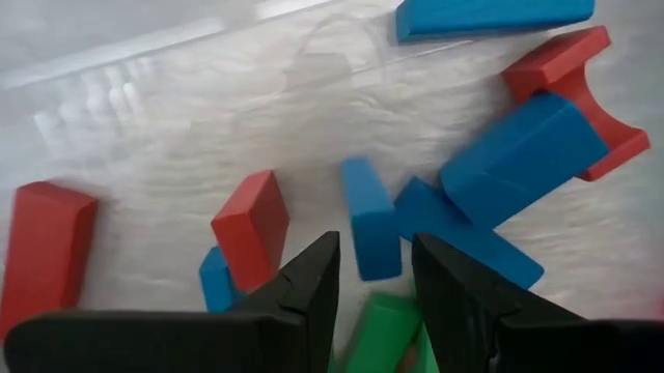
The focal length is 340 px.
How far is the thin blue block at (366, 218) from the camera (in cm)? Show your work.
True size ≈ 1.5 cm
Opposite edges: (351, 221), (395, 213)
Size in pixels = √((395 − 351)² + (221 − 213)²) = 45 px
Distance = focal length × true size ÷ size in pixels = 340 × 1.5 ÷ 45 = 11.3 cm
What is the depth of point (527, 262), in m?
0.19
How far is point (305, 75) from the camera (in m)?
0.16
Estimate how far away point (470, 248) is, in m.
0.18
